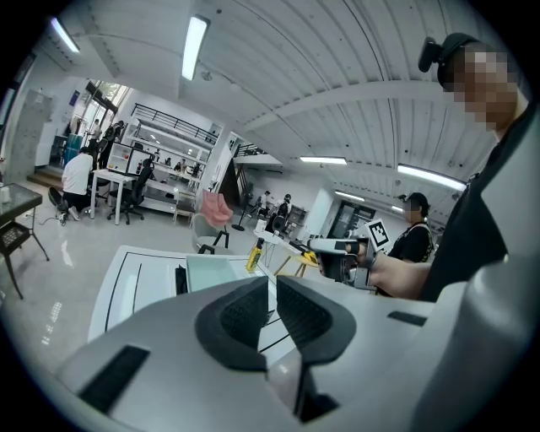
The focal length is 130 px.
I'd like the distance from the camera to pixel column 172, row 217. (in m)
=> 2.470 meters
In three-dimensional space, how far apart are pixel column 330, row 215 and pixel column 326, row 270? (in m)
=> 5.241 meters
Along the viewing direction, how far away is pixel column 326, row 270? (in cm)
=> 29.1 centimeters
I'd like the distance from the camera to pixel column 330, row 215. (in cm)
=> 498.0 centimeters
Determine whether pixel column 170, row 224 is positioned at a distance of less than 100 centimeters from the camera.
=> no
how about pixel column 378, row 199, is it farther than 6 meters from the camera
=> no
